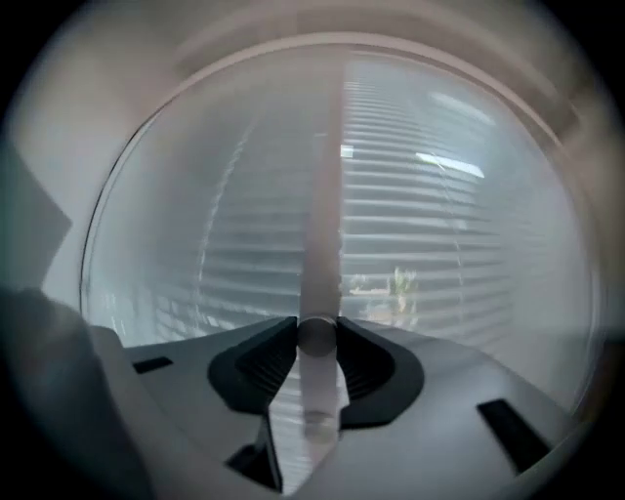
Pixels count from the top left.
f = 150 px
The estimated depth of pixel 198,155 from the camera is 9.0 inches.
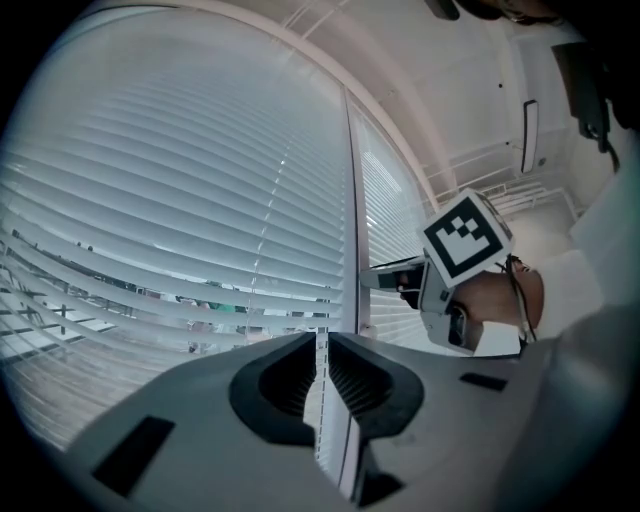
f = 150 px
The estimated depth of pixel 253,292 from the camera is 6.2 inches.
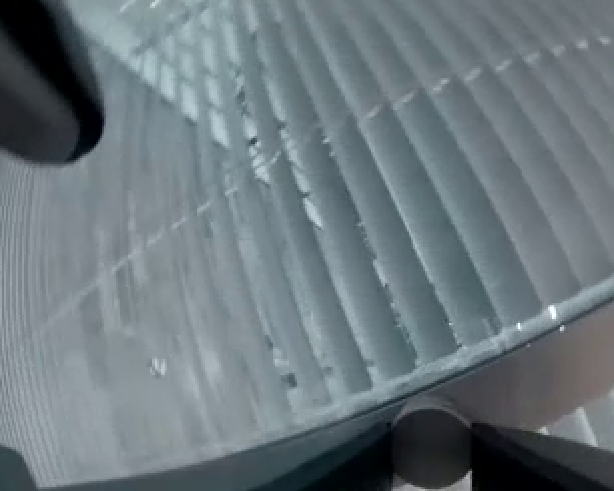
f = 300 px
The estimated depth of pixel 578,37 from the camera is 5.2 inches.
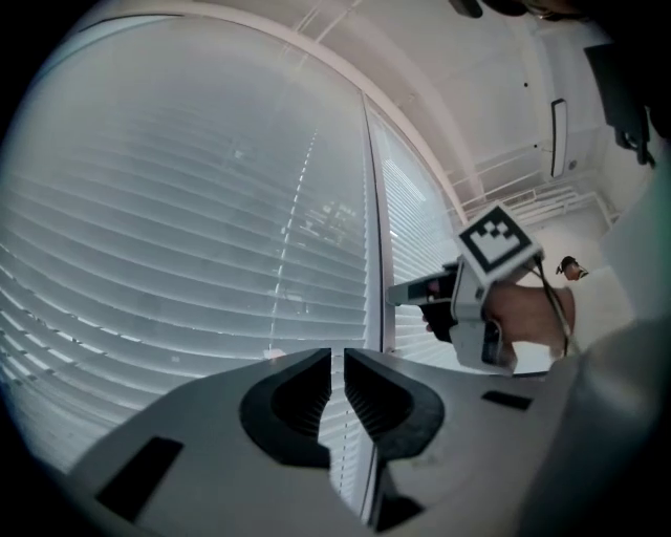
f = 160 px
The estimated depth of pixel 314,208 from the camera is 8.9 inches.
